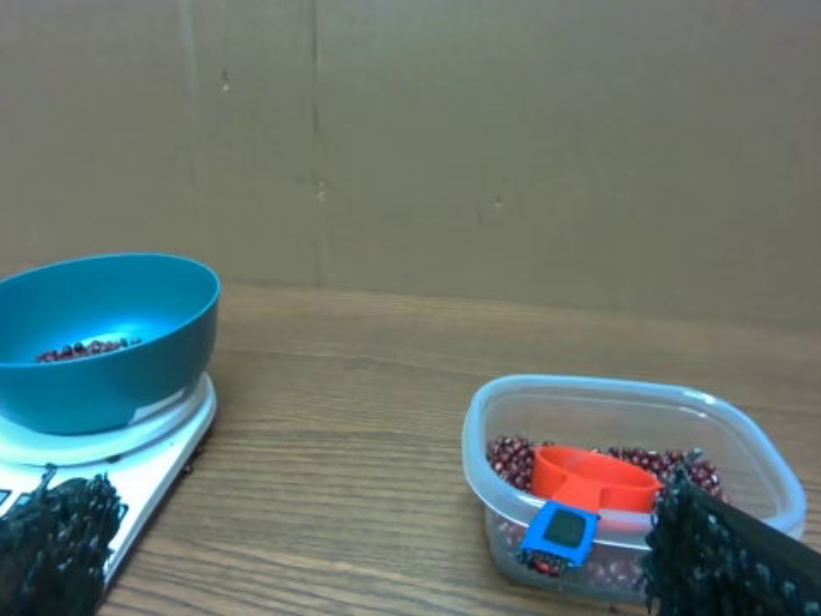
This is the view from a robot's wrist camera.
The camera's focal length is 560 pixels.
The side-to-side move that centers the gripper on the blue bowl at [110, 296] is 8.9 inches left.
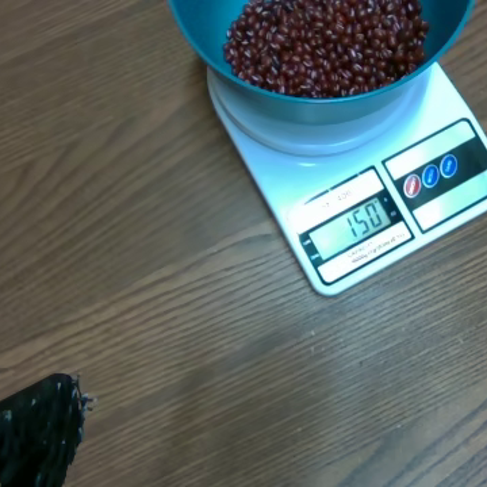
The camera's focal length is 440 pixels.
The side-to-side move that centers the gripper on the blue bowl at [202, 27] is 2.2 inches left.
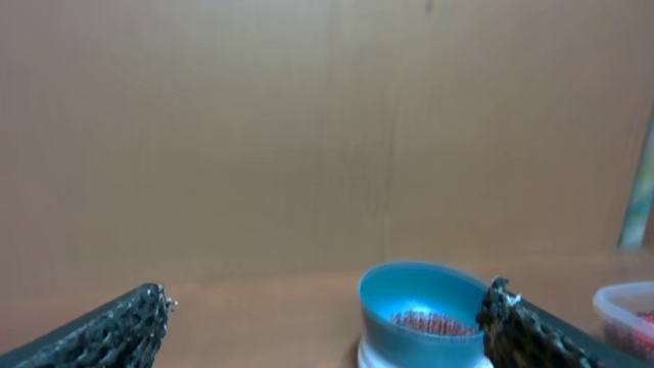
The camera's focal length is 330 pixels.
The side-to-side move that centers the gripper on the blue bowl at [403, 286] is 4.2 inches right.
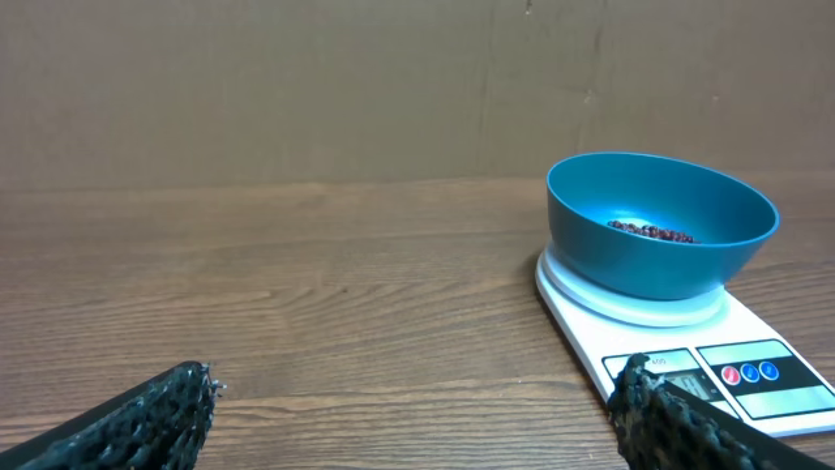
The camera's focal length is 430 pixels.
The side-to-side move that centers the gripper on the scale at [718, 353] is 8.3 inches right.
